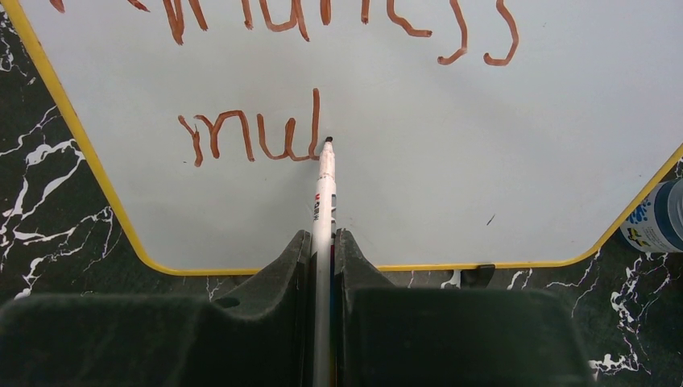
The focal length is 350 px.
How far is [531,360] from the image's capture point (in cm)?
3.0

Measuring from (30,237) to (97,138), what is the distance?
15.6cm

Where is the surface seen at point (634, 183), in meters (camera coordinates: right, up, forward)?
(0.195, 0.009, 0.230)

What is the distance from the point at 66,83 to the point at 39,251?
17.7 centimetres

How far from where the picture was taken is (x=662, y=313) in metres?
0.33

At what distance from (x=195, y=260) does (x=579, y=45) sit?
0.26 m

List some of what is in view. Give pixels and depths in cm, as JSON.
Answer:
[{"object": "whiteboard", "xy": [498, 161], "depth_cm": 21.0}, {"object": "white marker", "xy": [324, 194], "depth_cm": 15.5}]

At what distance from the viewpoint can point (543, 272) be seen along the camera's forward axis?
1.049 ft

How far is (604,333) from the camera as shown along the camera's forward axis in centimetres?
31.9

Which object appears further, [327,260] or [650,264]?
[650,264]

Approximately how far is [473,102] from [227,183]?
0.474 feet

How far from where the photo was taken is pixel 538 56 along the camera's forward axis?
0.17 metres

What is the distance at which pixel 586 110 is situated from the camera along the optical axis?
0.19 m

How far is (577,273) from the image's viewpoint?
12.77 inches

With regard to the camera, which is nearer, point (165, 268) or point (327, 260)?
point (327, 260)

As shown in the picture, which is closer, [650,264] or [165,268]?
[165,268]

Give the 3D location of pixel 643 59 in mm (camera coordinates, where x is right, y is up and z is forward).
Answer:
(150, 69, 172)

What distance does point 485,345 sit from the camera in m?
0.03
